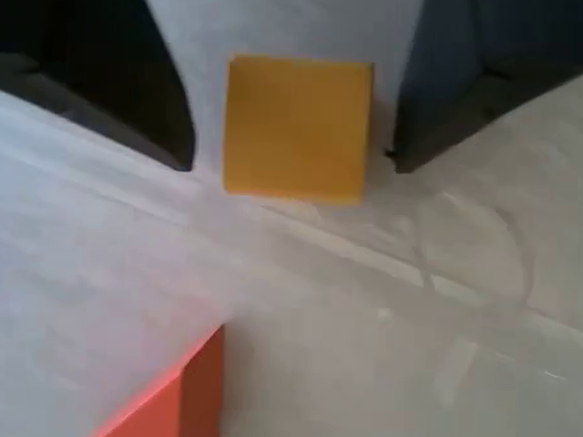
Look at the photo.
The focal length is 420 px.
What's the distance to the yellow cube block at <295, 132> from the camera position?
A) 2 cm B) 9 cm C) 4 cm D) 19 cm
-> B
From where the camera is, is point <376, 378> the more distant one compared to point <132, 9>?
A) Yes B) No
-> A
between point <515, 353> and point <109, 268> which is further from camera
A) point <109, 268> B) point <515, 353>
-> A
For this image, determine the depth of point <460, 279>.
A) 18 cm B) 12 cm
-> B
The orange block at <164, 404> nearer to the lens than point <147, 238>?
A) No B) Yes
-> B
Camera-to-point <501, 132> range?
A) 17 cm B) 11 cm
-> B
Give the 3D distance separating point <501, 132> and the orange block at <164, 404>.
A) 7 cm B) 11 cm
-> B
